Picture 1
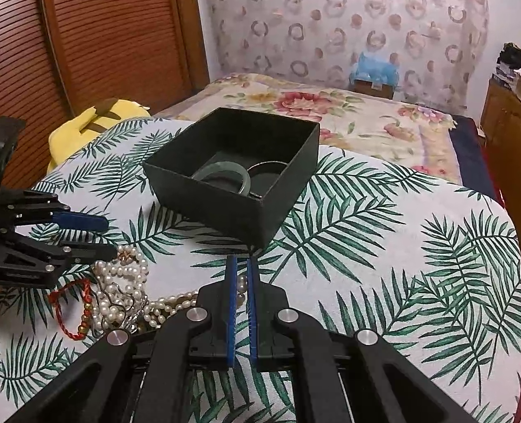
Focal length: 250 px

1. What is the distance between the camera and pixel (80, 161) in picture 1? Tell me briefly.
About 0.351 m.
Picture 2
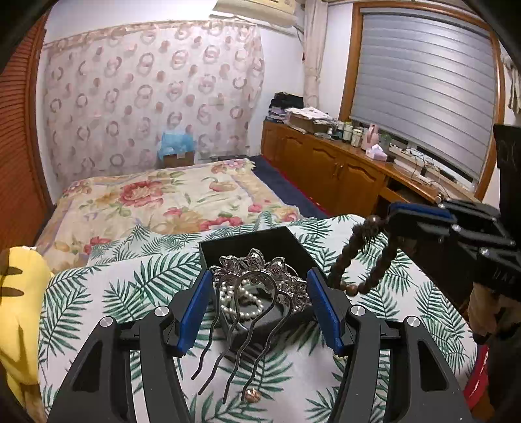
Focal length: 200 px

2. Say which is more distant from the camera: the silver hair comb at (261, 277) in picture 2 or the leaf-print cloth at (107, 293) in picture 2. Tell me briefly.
The leaf-print cloth is farther.
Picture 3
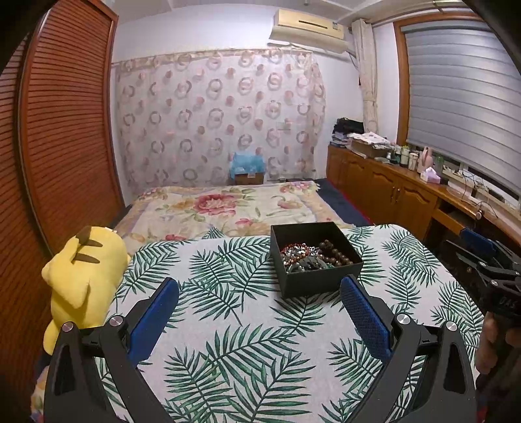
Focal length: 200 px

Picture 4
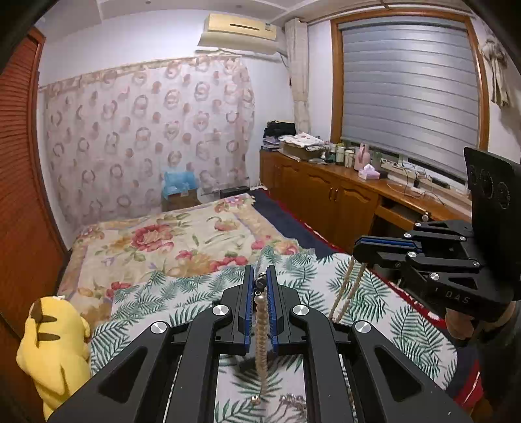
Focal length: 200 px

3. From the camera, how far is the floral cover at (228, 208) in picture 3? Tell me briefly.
1.193 m.
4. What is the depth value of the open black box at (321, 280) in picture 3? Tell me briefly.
About 0.277 m from the camera.
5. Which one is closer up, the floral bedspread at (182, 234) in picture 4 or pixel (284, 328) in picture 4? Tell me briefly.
I'd say pixel (284, 328) in picture 4.
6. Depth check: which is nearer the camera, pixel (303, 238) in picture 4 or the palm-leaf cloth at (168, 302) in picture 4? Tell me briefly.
Closer: the palm-leaf cloth at (168, 302) in picture 4
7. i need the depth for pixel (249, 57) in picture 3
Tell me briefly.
Close to 1.567 m.
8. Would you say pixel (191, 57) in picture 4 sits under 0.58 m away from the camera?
no
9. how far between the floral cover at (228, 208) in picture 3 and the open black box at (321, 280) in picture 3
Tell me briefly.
I get 0.972 m.
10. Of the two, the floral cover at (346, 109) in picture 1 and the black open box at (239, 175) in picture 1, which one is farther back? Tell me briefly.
the floral cover
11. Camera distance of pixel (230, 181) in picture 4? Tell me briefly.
2.235 m.
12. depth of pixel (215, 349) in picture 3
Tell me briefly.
Roughly 0.213 m.
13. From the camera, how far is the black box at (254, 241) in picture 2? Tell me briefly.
I'd estimate 0.276 m.
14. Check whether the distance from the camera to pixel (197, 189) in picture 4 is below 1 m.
no
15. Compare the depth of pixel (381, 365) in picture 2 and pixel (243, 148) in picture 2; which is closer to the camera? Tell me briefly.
The closer one is pixel (381, 365) in picture 2.
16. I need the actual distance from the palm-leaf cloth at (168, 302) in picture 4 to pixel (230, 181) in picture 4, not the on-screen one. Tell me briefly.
Approximately 1.750 m.
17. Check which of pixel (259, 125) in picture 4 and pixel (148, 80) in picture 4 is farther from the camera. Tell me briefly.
I think pixel (259, 125) in picture 4.
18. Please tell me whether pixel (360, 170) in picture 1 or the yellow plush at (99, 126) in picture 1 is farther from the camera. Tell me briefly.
The yellow plush at (99, 126) in picture 1 is more distant.
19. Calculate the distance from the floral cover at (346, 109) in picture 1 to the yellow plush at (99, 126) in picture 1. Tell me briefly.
Close to 1.005 m.
